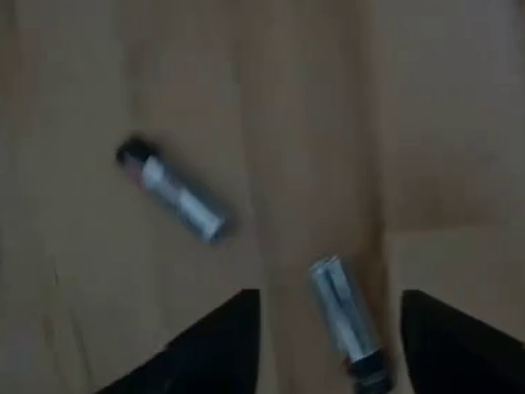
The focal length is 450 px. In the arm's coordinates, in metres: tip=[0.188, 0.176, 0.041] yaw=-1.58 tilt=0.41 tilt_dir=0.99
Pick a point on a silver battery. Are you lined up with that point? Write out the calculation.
Silver battery: at (345, 326)
Spot straight below the gripper: (368, 264)
Gap right in the image ≈ -0.005 m
Gap up in the image ≈ -0.018 m
Image right, in the arm's axes = (cos(yaw), sin(yaw)) = (cos(-1.58), sin(-1.58)) = (-0.009, -1.000)
Image up, in the arm's axes = (-sin(yaw), cos(yaw)) = (1.000, -0.009)
Move = gap right × image right + gap up × image up = -0.005 × (-0.009, -1.000) + (-0.018) × (1.000, -0.009) = (-0.018, 0.005) m
New position = tip + move = (0.188, 0.176) + (-0.018, 0.005) = (0.170, 0.181) m
Distance to move = √((-0.018)² + 0.005²) = 0.019 m
Lined up (within 0.02 m)? 0.019 < 0.02, so yes
